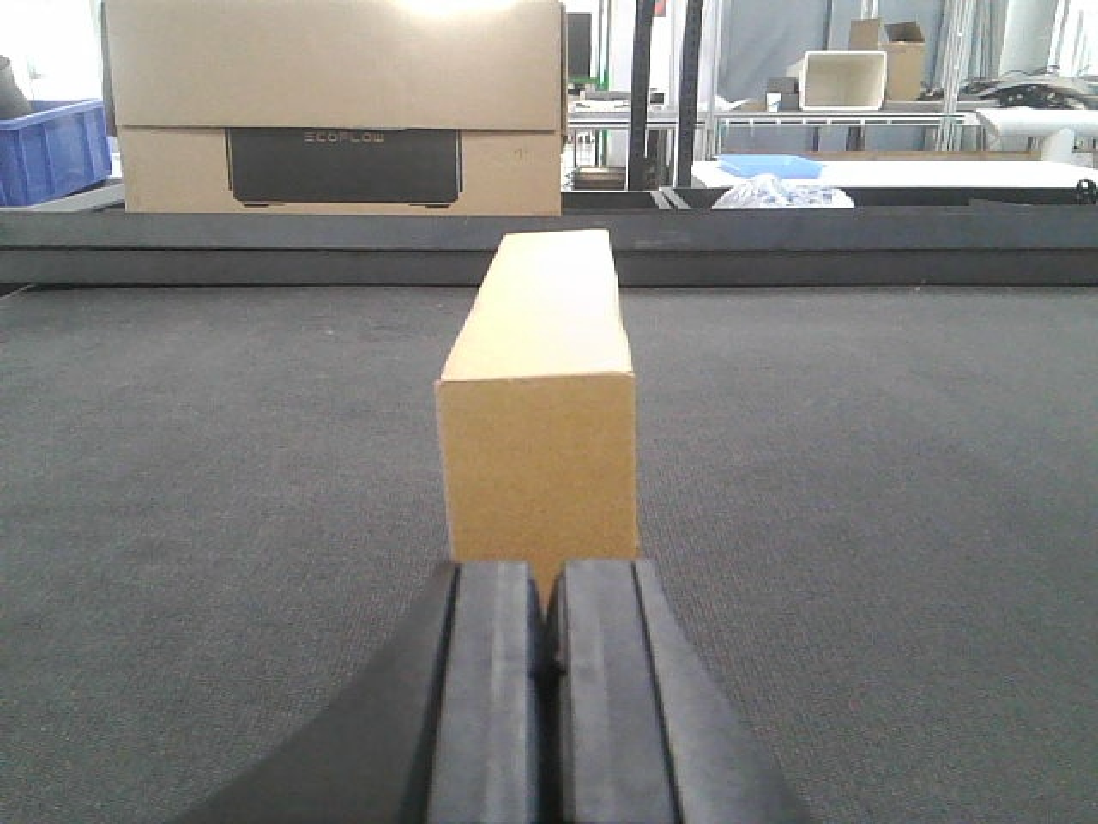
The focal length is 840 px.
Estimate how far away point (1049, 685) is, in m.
0.327
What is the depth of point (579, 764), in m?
0.077
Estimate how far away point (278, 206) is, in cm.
93.9
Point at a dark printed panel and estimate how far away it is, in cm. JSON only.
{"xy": [345, 169], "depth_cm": 92.1}
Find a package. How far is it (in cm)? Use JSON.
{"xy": [536, 414], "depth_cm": 22.9}
